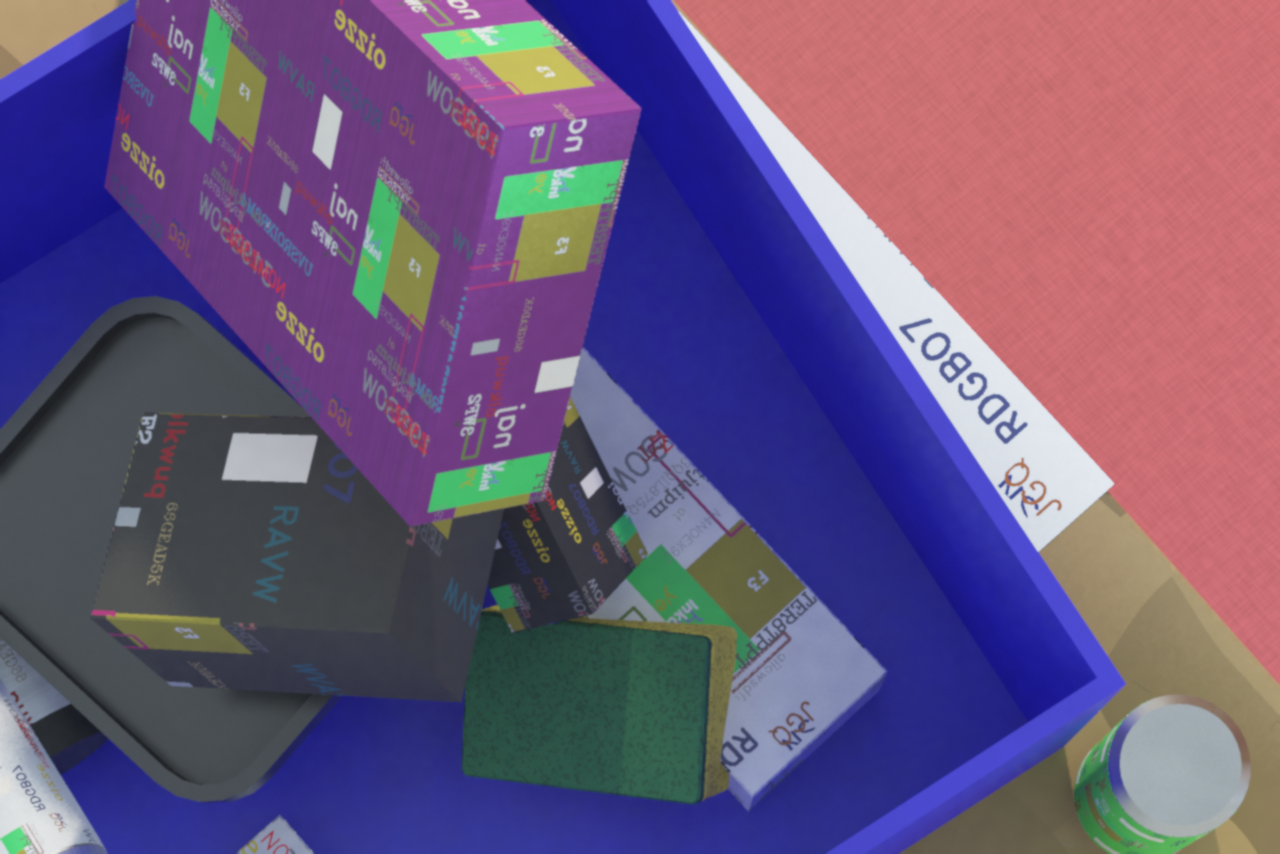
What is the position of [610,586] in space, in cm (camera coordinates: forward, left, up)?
(159.3, 1.1, -6.0)

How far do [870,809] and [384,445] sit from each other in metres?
0.350

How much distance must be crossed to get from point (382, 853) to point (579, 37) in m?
0.343

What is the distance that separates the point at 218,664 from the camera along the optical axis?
1555 millimetres

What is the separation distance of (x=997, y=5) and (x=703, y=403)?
0.911m

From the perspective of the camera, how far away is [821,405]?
171.1 centimetres

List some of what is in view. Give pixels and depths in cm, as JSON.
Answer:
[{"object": "box", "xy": [285, 567], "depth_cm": 151.3}]

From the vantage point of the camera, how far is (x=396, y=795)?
1690 mm

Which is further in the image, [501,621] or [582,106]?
[501,621]

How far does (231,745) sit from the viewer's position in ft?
5.317

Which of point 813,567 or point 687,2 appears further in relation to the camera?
point 687,2

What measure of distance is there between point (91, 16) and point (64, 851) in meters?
0.379

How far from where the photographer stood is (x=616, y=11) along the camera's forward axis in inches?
63.13

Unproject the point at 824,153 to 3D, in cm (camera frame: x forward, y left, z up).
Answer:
(255.7, -11.2, 16.6)

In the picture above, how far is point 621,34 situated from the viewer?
1.626 meters

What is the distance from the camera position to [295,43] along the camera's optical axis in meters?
1.433

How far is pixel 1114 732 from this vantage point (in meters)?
1.572

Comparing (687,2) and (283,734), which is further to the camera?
(687,2)
